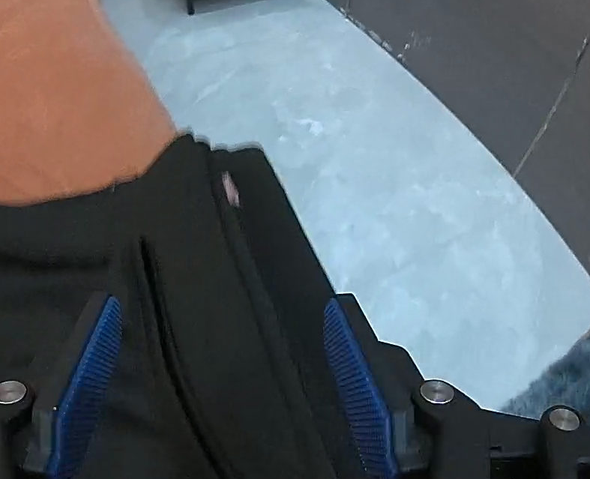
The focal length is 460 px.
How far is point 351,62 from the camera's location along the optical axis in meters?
1.368

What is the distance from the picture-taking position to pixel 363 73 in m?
1.343

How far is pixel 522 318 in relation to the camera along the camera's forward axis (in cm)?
96.4

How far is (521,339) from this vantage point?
0.935 meters

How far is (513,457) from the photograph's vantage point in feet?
0.232

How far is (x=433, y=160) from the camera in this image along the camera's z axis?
3.904 feet
